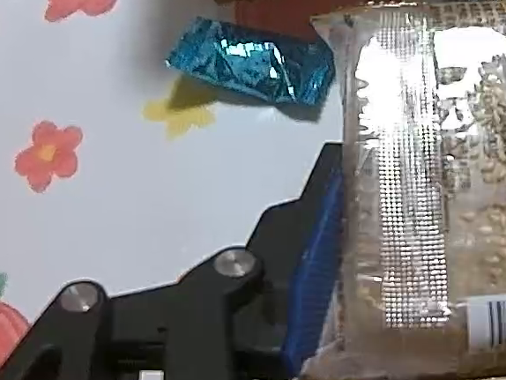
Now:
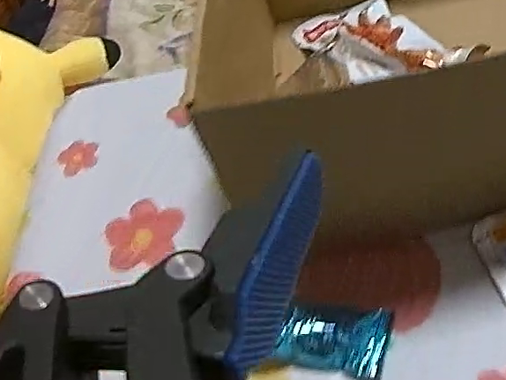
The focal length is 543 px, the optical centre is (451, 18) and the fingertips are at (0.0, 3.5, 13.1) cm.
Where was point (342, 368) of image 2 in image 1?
[276, 102]
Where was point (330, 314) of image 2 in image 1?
[271, 39]
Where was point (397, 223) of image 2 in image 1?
out of view
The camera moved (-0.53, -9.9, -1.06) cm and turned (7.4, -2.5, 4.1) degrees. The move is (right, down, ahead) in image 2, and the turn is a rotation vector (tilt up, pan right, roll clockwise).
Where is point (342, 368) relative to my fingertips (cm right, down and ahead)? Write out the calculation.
Same point in image 1: (276, 102)
Lens distortion: too large to triangulate
Estimated depth ≈ 20.6 cm
Right of the camera ≈ -5.0 cm
Down from the camera ≈ 16.0 cm
Offset = (right, down, depth) − fingertips = (-5.0, 16.0, 20.6) − (0.0, 3.5, 13.1) = (-5.0, 12.5, 7.5) cm
Would the fingertips close on that exact spot? no
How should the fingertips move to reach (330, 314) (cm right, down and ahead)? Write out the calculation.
Same point in image 1: (271, 39)
Lens distortion: too large to triangulate
Estimated depth ≈ 22.6 cm
Right of the camera ≈ -5.8 cm
Down from the camera ≈ 14.1 cm
Offset = (right, down, depth) − fingertips = (-5.8, 14.1, 22.6) − (0.0, 3.5, 13.1) = (-5.8, 10.6, 9.5) cm
Would the fingertips close on that exact spot? no
